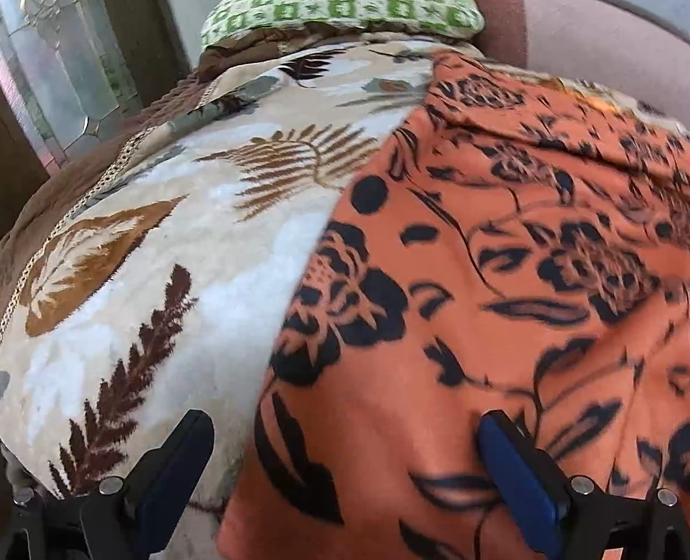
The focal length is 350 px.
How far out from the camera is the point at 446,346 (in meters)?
0.118

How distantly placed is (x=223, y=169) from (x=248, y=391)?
0.195m

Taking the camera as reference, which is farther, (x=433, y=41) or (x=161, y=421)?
(x=433, y=41)

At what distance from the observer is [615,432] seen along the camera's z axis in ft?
0.294

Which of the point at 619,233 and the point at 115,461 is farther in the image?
the point at 619,233

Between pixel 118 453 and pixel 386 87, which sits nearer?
pixel 118 453

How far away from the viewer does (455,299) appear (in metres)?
0.133

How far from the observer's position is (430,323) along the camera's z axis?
0.401ft

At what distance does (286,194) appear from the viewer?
211 millimetres

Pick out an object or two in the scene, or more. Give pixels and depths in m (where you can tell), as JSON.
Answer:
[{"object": "cream leaf-patterned blanket", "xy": [149, 280], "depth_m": 0.182}, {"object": "patterned glass pane", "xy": [48, 45]}, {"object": "pinkish-brown bolster", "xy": [598, 39]}]

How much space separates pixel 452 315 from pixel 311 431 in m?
0.067

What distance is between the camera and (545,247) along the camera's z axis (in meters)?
0.151

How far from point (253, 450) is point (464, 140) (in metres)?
0.249

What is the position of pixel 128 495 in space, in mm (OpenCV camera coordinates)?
(-52, 49, 57)

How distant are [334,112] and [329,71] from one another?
0.165m

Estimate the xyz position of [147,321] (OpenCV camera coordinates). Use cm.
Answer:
(-10.7, 2.0, 16.3)

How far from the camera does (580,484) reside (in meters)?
0.059

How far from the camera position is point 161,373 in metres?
0.142
